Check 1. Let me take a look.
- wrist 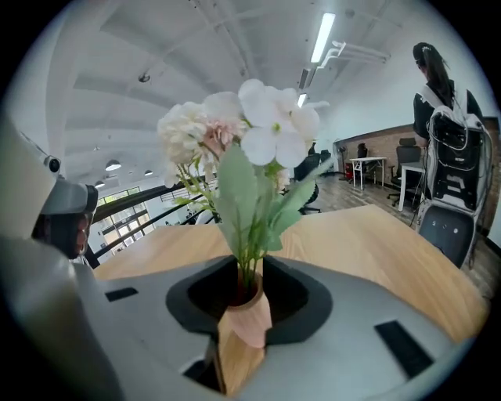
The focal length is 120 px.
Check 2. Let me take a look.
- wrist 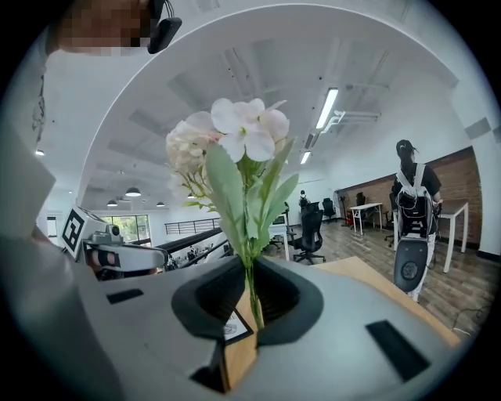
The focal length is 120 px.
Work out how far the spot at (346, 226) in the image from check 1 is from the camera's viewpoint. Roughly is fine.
308 millimetres, roughly.

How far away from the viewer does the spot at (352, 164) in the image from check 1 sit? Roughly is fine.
Roughly 3055 millimetres from the viewpoint.

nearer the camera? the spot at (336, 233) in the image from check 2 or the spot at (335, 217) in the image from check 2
It looks like the spot at (336, 233) in the image from check 2 is nearer.

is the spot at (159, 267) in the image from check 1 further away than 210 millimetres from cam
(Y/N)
Y

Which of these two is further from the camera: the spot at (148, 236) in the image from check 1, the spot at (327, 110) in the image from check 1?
The spot at (327, 110) in the image from check 1 is further.

